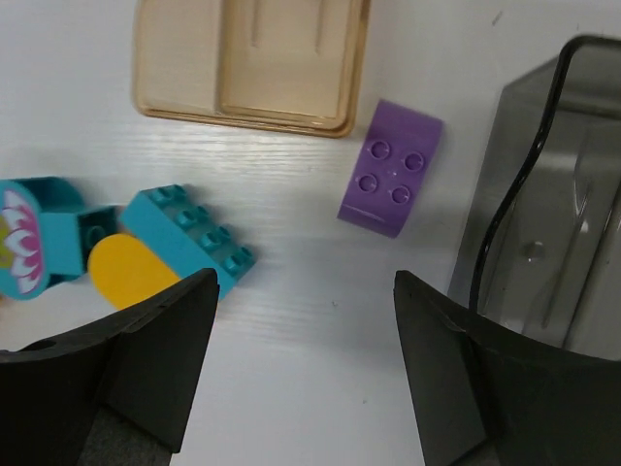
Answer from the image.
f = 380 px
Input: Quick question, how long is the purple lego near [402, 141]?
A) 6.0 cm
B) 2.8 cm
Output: A) 6.0 cm
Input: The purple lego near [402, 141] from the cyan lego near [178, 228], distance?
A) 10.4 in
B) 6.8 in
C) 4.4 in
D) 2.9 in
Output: C) 4.4 in
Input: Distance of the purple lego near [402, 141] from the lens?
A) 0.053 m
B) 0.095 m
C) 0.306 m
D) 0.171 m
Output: D) 0.171 m
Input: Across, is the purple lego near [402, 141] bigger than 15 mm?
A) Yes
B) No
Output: A) Yes
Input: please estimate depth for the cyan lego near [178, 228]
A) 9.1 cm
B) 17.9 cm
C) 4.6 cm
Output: B) 17.9 cm
